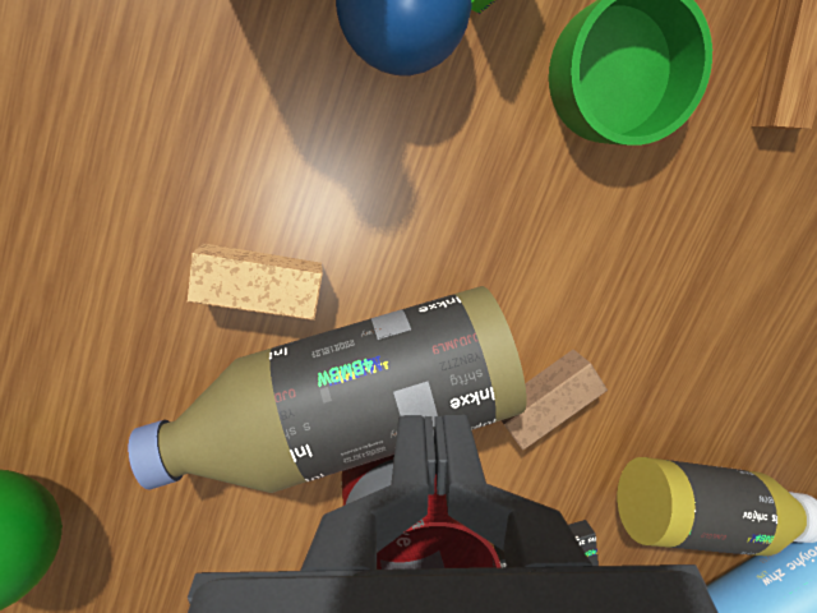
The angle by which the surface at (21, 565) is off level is 54°.
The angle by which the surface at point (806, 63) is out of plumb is 90°.
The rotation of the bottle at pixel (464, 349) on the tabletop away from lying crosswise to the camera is 14°.
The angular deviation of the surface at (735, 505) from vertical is 52°.
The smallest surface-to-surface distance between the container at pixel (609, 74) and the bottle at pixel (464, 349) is 90 mm.
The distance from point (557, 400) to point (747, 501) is 132 mm.
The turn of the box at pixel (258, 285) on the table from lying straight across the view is 12°.
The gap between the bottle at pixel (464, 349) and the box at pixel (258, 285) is 7 mm.
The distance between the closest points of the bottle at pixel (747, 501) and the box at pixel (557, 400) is 60 mm.
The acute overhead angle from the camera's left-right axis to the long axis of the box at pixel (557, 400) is 35°.
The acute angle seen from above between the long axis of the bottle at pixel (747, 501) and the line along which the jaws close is 13°.
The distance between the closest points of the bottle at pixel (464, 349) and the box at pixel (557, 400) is 15 mm.
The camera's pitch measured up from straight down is 19°.
